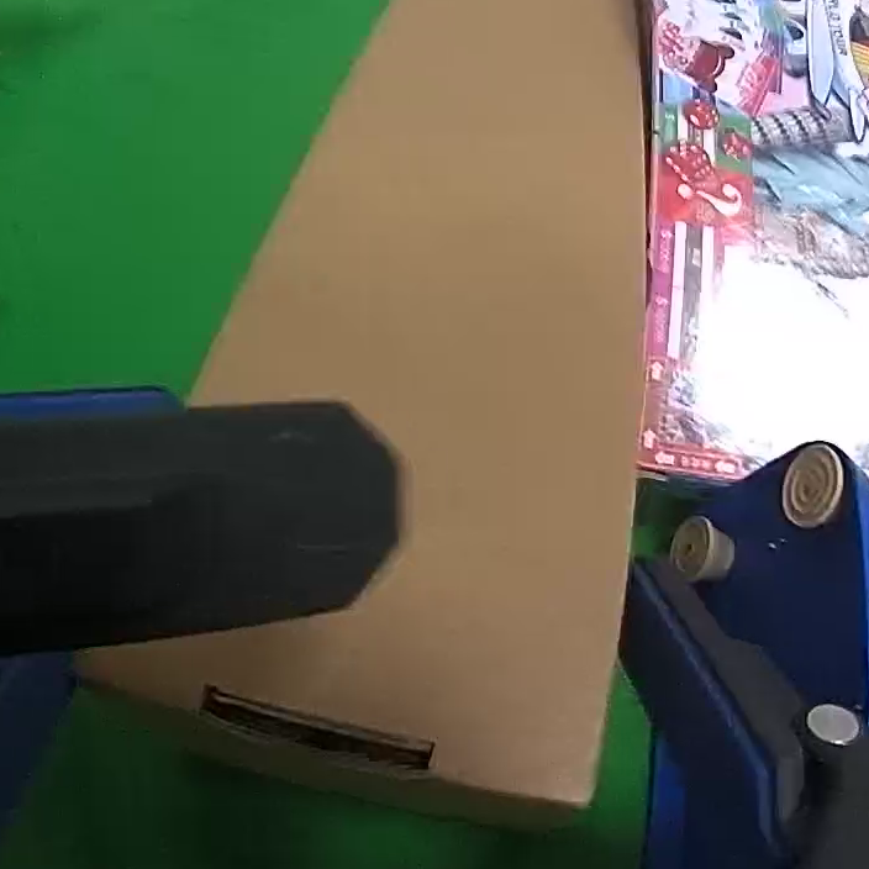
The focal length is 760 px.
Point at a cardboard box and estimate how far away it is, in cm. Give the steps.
Location: (448, 268)
Edge pixels: (219, 335), (637, 404)
Size in the image = sqrt((637 - 219)^2 + (404 - 335)^2) = 424 px
Physical size ≈ 7.7 cm
Depth = focal length * physical size / size in the image = 760 * 7.7 / 424 = 13.8 cm
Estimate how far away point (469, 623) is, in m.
0.105
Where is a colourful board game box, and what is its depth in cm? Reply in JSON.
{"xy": [853, 230], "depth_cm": 15.6}
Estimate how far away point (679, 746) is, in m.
0.083
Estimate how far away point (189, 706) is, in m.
0.101
